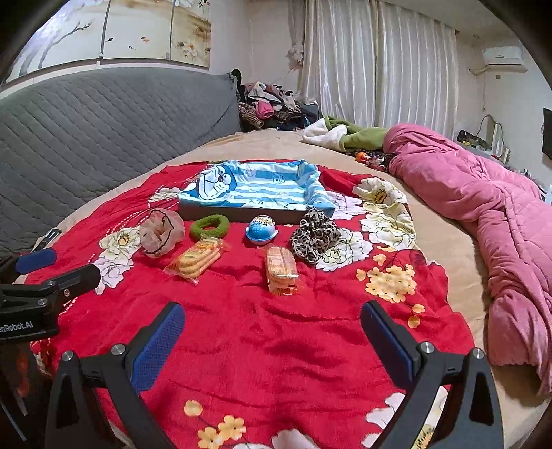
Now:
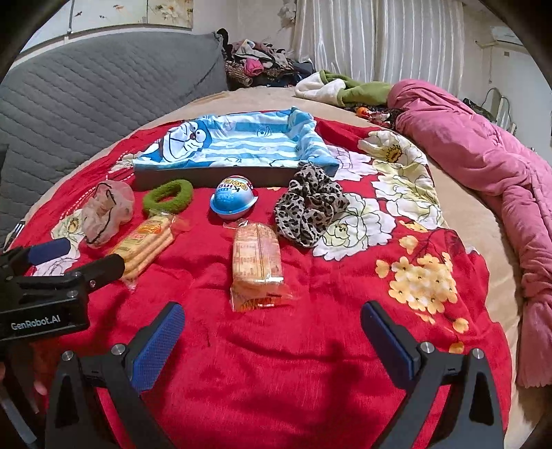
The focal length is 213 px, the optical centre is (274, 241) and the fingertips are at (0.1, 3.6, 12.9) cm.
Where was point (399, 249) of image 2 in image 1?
[373, 262]
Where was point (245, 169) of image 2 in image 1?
[268, 210]
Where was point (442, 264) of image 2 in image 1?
[404, 271]
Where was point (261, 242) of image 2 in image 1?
[284, 257]
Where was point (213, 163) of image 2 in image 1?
[244, 204]
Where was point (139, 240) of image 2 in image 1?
[200, 252]
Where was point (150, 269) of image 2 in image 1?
[206, 272]
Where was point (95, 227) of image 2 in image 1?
[154, 242]
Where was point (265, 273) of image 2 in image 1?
[287, 272]
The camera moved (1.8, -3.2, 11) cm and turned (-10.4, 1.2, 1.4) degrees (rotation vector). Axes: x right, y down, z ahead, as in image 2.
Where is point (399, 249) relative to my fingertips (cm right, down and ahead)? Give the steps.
In image 1: (373, 262)
Lens distortion: too large to triangulate
Depth by eye ≈ 17.8 cm
Right of the camera ≈ 12.0 cm
Down from the camera ≈ 0.7 cm
Offset = (right, down, depth) − fingertips = (12.0, 0.7, 17.8) − (0.1, 3.6, 12.9) = (11.9, -2.9, 4.9) cm
Would closing now pinch that exact spot? no
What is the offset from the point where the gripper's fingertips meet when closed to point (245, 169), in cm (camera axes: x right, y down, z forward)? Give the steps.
In image 1: (268, 210)
Lens distortion: too large to triangulate
Depth by eye ≈ 27.8 cm
Right of the camera ≈ -4.0 cm
Down from the camera ≈ -9.9 cm
Offset = (right, down, depth) − fingertips = (-4.0, -9.9, 27.8) − (0.1, 3.6, 12.9) = (-4.1, -13.5, 14.9) cm
Would closing now pinch that exact spot? no
